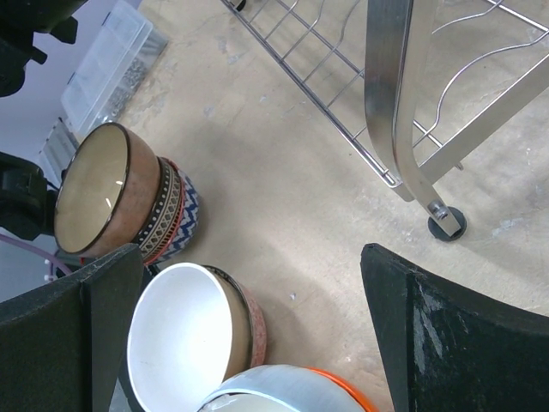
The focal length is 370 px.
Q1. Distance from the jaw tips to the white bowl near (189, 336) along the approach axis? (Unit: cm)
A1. 3.8 centimetres

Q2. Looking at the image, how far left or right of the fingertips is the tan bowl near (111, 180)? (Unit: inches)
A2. left 5.8 inches

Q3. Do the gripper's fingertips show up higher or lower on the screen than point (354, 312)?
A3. higher

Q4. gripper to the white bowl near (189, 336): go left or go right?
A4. left

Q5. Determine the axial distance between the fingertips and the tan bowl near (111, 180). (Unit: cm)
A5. 18.2 centimetres

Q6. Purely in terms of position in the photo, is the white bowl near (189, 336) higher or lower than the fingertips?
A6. lower

